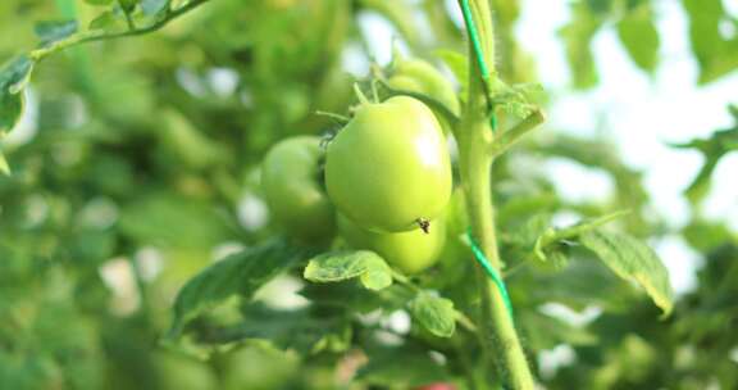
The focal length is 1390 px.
From the lens, the serrated leaf seen at [231, 280] is about 71.1cm away.
The distance of the tomato cluster seen at [369, 184] from the serrated leaf seen at [231, 280] is about 13.2cm.
Looking through the camera, the small green tomato seen at [390, 166] is about 60.7cm away.
The point at [386, 171] lies at roughly 60.8cm from the camera.
The camera depth at the tomato cluster is 61.0cm.
The range from the camera to the point at [709, 330] is 89.5cm.
